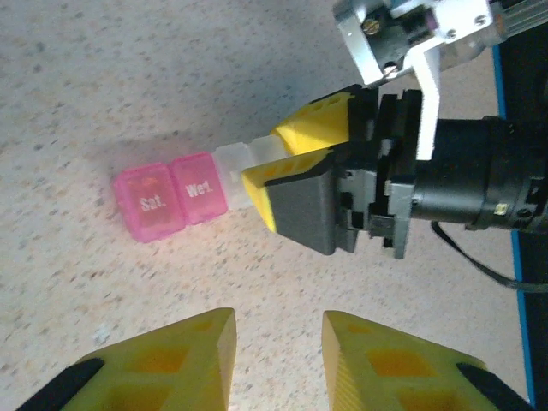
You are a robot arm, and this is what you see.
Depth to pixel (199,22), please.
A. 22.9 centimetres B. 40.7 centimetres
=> A. 22.9 centimetres
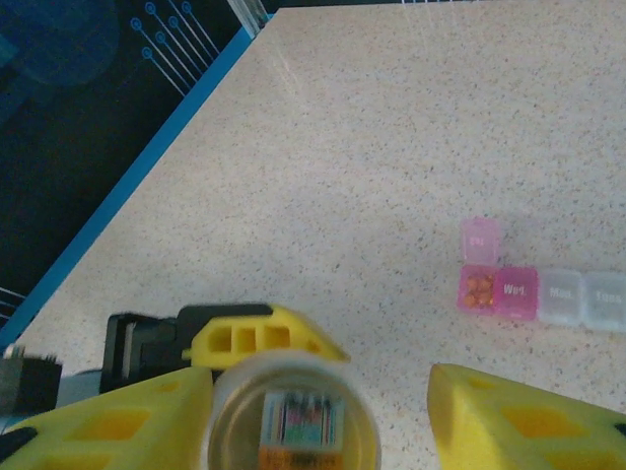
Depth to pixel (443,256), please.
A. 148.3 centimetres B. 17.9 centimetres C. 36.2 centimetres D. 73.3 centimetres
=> C. 36.2 centimetres
